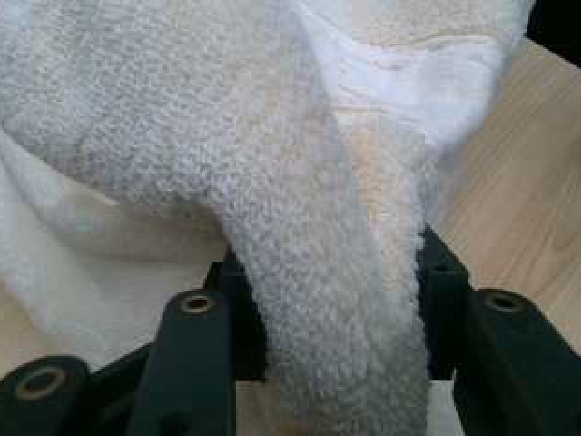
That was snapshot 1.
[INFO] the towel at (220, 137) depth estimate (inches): 2.9
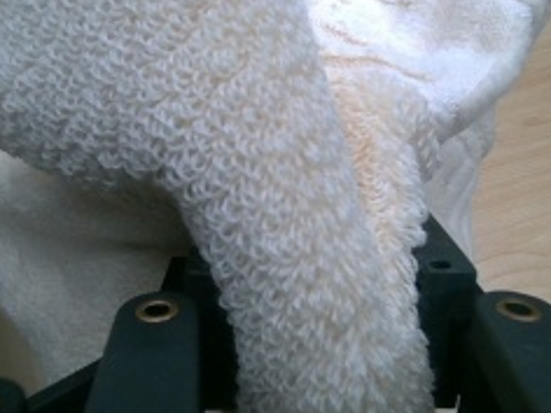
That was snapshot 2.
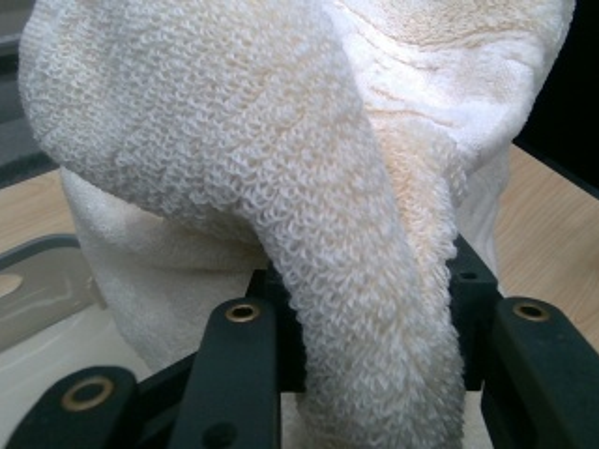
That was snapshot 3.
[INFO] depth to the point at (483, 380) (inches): 3.1
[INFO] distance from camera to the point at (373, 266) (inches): 2.8
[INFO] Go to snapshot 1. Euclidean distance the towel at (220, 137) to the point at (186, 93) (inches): 0.4
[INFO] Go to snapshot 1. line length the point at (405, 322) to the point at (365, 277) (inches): 0.5
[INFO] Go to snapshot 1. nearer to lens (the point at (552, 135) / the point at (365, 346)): point at (365, 346)
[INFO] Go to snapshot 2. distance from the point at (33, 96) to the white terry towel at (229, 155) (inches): 1.2
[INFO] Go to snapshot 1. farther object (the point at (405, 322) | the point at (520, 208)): point at (520, 208)
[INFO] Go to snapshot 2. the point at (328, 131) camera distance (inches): 3.0
